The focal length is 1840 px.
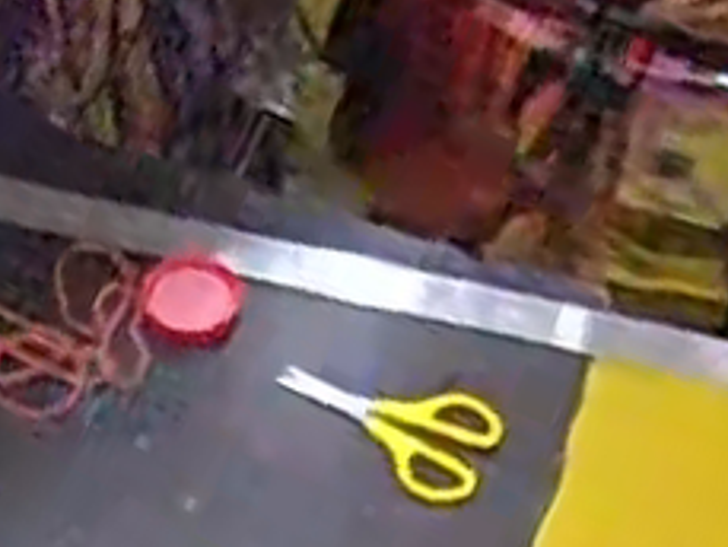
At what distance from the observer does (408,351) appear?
98.5 cm

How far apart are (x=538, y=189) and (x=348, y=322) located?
854mm

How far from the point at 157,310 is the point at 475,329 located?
0.172 meters

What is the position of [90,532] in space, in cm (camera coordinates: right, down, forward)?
(-14.0, 13.3, 94.5)

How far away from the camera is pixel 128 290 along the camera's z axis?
100.1cm

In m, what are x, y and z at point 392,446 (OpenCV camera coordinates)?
(0.014, 0.088, 0.941)

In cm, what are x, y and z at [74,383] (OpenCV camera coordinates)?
(-15.0, 5.7, 95.4)

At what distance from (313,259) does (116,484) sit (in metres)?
0.169

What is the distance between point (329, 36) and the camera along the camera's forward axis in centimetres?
178.7

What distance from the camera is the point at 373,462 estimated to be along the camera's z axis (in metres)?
0.939

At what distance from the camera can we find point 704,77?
5.621 feet

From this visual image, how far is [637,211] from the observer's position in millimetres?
1818

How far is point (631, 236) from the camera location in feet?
6.033

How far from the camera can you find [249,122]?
1830 mm

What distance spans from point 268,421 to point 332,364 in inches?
1.92

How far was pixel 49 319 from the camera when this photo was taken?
0.973 meters
